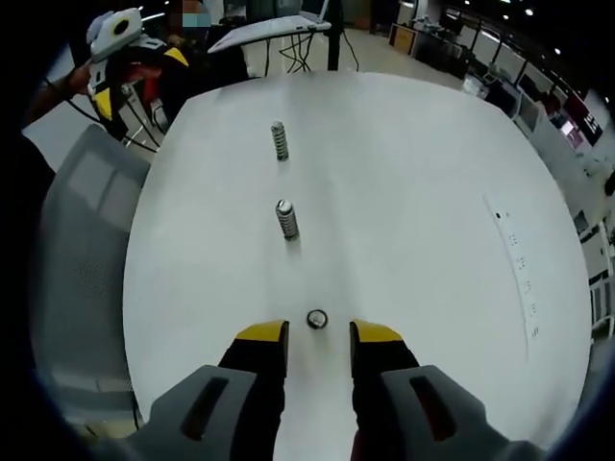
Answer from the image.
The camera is 0.199 metres above the table.
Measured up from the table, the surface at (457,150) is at 0.000 metres.
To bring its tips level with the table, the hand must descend 0.059 metres.
